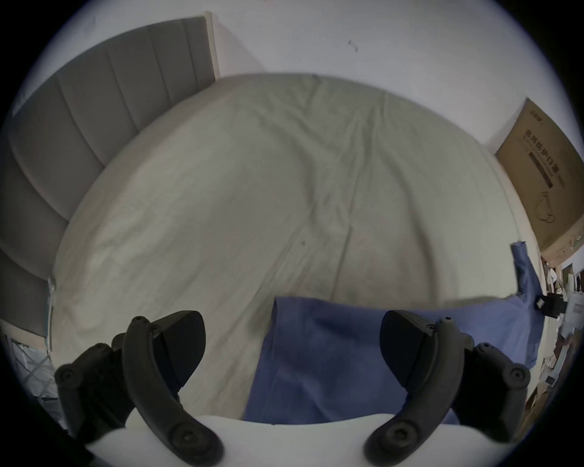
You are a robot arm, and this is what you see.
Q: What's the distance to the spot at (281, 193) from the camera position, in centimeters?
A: 18.0 cm or so.
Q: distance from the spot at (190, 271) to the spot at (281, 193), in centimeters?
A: They're about 11.9 cm apart.
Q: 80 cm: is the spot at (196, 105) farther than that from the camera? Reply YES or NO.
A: NO
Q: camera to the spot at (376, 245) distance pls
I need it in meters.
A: Maybe 0.152 m.
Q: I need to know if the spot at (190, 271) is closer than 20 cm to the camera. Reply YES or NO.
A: YES
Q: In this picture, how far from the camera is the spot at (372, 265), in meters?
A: Looks like 0.143 m.
